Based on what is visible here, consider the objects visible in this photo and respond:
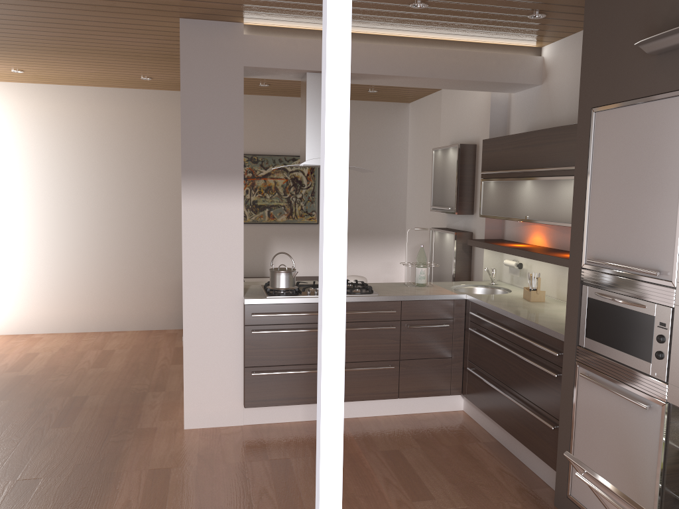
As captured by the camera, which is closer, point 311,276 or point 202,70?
point 202,70

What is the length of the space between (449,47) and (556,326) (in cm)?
209

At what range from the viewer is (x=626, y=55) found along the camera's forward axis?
8.38 ft

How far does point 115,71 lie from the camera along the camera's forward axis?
550 cm

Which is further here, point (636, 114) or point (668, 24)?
point (636, 114)

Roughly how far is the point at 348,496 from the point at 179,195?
442 cm

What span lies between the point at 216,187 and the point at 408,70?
154cm

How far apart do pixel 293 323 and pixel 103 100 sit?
389 cm

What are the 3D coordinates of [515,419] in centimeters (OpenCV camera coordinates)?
(107, 100, 358)

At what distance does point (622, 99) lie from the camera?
2582mm

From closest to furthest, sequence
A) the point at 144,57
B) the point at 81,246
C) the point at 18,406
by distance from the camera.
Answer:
the point at 18,406 → the point at 144,57 → the point at 81,246

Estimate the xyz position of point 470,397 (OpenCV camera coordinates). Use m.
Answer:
(0.94, 1.02, 4.20)

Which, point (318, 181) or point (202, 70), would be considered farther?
point (318, 181)

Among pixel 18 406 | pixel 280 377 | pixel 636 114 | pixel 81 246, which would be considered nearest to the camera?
pixel 636 114

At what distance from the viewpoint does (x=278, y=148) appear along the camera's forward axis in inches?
269

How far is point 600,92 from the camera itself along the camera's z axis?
273cm

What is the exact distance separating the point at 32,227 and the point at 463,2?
5172mm

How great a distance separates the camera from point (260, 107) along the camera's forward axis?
6.74 metres

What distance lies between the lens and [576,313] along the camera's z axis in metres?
2.91

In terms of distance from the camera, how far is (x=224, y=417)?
4.05m

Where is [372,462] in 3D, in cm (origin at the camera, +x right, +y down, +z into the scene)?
(20, 126, 357)

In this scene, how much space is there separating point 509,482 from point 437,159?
303 cm

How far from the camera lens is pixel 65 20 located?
3804 mm
